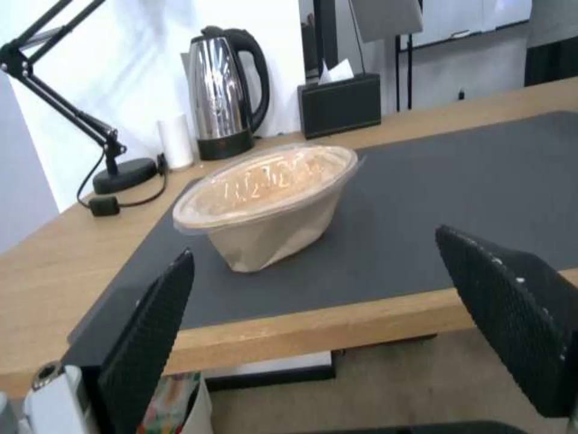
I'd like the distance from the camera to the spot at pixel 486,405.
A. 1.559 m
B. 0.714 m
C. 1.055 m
C.
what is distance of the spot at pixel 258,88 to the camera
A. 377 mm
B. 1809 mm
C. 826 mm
C.
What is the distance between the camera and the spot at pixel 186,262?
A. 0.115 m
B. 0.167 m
A.
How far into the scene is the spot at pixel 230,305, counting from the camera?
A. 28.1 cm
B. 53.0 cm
A.
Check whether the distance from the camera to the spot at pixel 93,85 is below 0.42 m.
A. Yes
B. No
B.
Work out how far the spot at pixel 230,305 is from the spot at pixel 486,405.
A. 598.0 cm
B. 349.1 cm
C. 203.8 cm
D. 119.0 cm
D.
